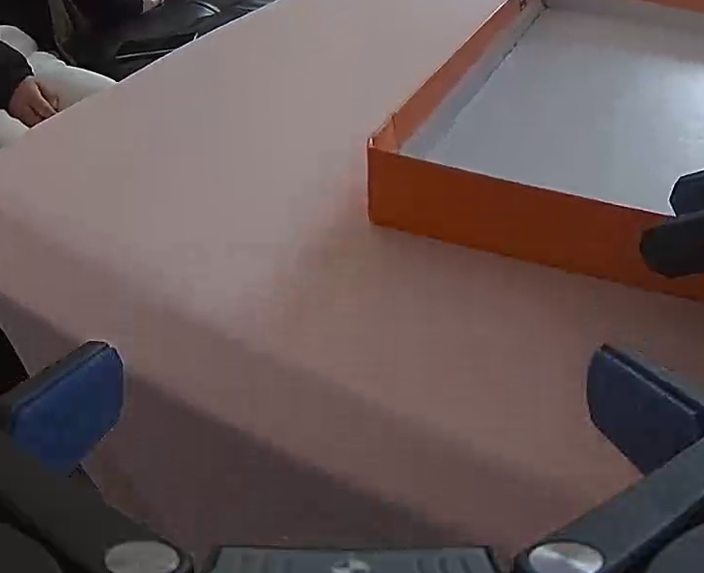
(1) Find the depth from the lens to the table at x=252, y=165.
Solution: about 0.327 m
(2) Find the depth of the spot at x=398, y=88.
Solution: about 0.383 m
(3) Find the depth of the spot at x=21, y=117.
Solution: about 0.984 m
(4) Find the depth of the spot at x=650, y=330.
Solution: about 0.229 m
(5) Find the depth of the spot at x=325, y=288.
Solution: about 0.258 m
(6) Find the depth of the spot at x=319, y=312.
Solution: about 0.249 m
